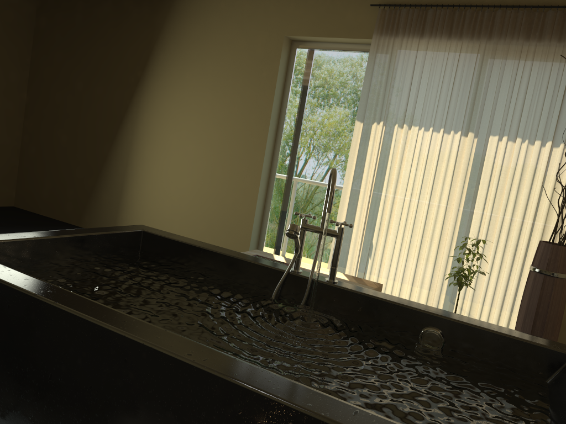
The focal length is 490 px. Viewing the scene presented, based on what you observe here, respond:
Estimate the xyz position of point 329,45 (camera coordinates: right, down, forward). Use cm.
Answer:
(42, -146, 449)

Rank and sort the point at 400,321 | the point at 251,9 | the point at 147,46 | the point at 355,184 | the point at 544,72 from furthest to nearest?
the point at 147,46, the point at 251,9, the point at 355,184, the point at 544,72, the point at 400,321

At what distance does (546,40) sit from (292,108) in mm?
2167

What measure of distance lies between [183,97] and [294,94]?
120 centimetres

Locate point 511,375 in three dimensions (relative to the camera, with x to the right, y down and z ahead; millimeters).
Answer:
(752, 562, 1612)

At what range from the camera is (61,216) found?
5933 mm

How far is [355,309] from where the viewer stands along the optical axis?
1.91 metres

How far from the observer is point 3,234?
1853 millimetres

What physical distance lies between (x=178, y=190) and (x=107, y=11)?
227cm

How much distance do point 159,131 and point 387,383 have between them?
14.3 ft

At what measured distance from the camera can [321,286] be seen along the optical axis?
6.47ft

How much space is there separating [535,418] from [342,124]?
11.1ft

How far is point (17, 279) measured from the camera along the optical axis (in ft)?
4.55

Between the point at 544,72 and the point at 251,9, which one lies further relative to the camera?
the point at 251,9

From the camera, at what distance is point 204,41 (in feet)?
16.2

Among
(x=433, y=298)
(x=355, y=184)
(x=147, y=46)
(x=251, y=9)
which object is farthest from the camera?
(x=147, y=46)

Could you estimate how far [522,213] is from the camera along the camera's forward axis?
361cm

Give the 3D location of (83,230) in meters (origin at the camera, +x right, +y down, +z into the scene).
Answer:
(-0.88, 0.11, 2.16)

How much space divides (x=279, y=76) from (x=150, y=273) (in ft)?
9.74

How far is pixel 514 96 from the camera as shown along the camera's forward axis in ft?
11.9

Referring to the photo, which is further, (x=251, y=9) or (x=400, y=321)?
(x=251, y=9)

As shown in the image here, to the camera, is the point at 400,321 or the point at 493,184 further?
the point at 493,184

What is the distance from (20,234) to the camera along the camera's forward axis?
1.90 metres
